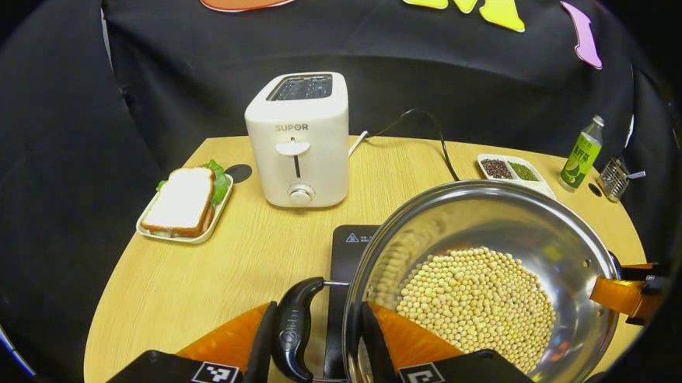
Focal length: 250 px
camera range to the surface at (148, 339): 0.161 meters.
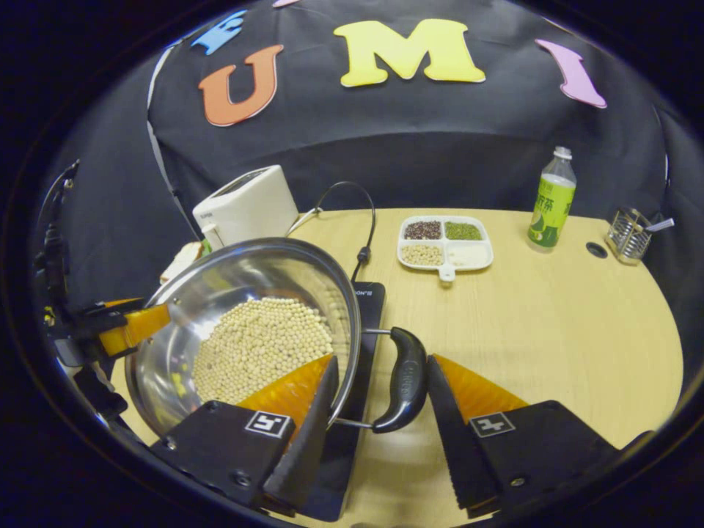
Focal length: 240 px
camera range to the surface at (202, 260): 0.255 meters.
